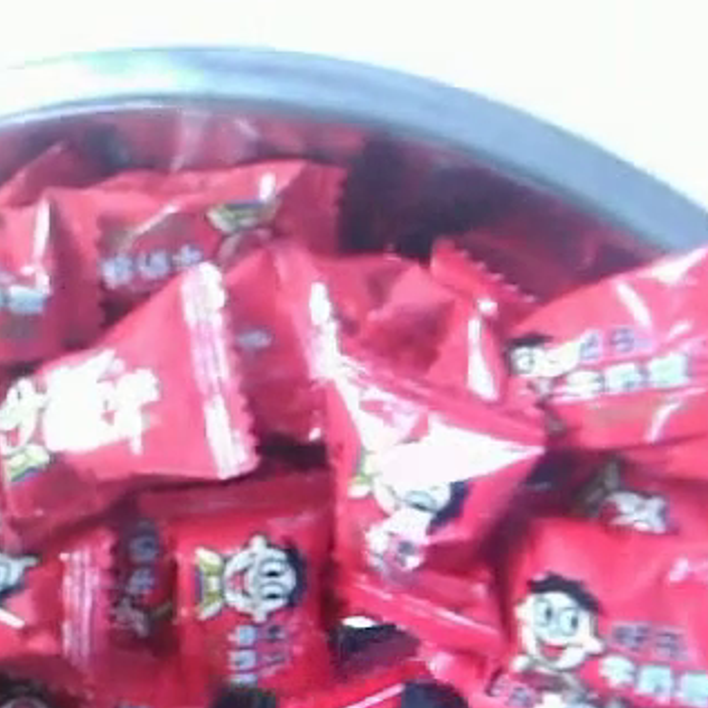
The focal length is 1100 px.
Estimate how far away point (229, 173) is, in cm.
15.4
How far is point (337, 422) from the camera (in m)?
0.145
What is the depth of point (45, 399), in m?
0.146
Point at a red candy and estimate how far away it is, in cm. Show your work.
Position in the image: (648, 361)
Edge pixels: (631, 273), (658, 470)
Size in the image = sqrt((658 - 631)**2 + (470 - 273)**2) = 199 px
Physical size ~ 2.5 cm
Depth = focal length * physical size / size in the image = 1100 * 2.5 / 199 = 13.8 cm
